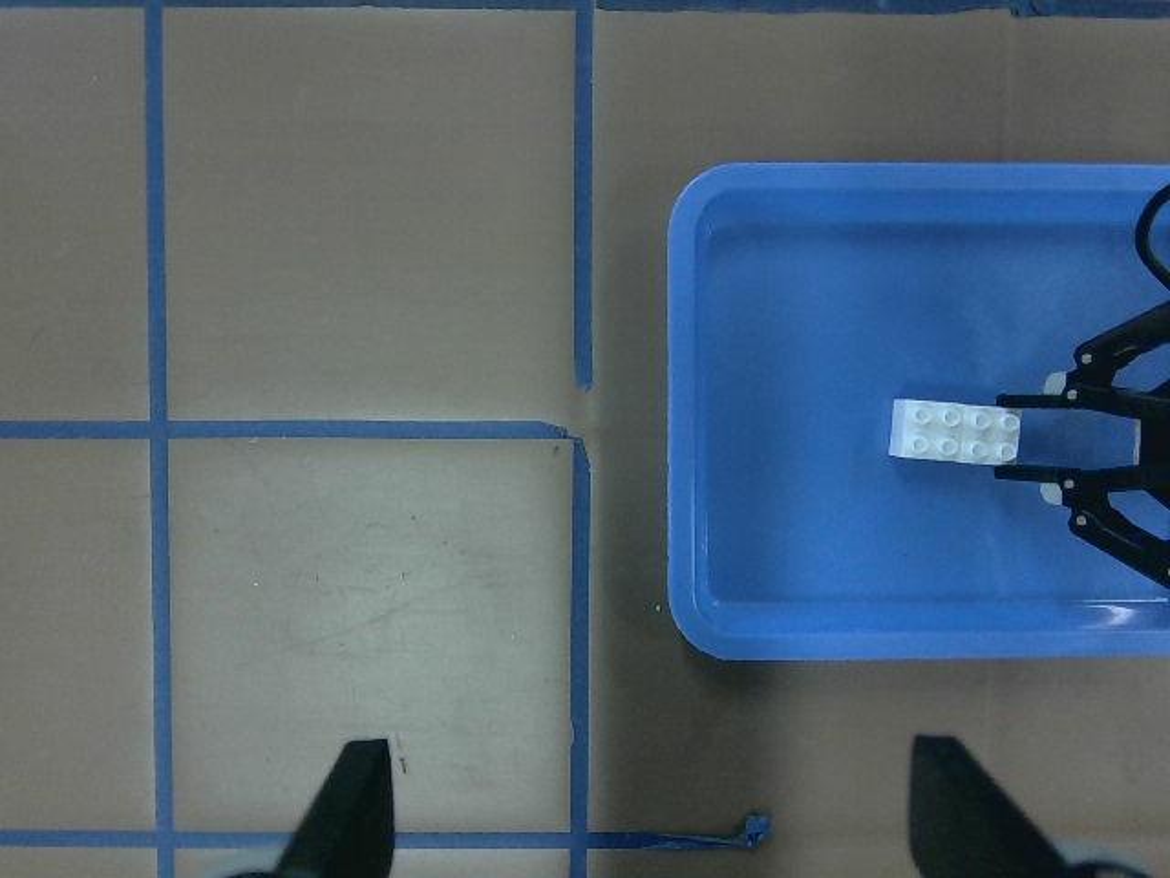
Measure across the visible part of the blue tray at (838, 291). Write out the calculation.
Actual size ≈ 26.3 cm
Opposite edges: (919, 165), (919, 657)
Size in the image = 657 - 165 = 492 px
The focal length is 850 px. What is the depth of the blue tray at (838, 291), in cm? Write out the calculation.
Depth = focal length × actual size / size in the image = 850 × 26.3 / 492 = 45.4 cm
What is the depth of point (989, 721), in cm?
49.4
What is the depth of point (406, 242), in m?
0.477
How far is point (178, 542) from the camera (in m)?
0.484
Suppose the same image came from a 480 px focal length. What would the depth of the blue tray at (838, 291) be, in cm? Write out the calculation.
Depth = focal length × actual size / size in the image = 480 × 26.3 / 492 = 25.7 cm
